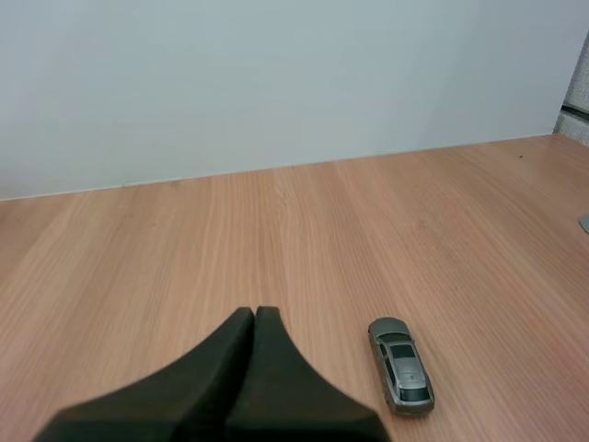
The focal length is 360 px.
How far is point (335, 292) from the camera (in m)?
0.297
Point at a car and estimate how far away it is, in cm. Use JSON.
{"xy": [409, 396], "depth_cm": 20.4}
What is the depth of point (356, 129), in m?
0.473
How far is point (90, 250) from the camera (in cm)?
36.9
